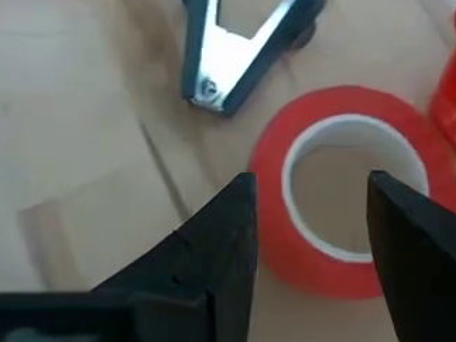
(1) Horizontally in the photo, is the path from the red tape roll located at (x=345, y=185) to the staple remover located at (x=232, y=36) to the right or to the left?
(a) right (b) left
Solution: b
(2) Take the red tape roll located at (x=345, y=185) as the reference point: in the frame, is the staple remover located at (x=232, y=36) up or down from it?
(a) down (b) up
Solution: b
